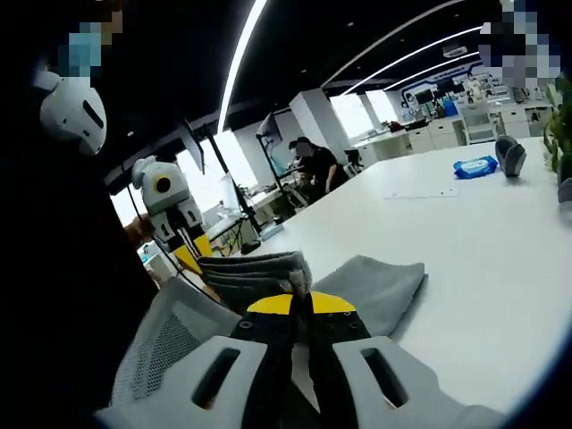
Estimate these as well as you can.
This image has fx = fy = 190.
Q1. quick q: the spot at pixel (246, 190) under 600 cm from the cam?
A: Yes
B: No
A1. A

Q2. From the camera, how far is the spot at pixel (191, 251)?
A: 20.7 cm
B: 11.8 cm
A2. A

Q3. Under 170 cm from the camera, the spot at pixel (271, 245)?
A: Yes
B: No
A3. A

Q4. Is the spot at pixel (363, 244) nearer to the camera than the spot at pixel (176, 162), or the other way round?
A: the spot at pixel (176, 162)
B: the spot at pixel (363, 244)
A4. B

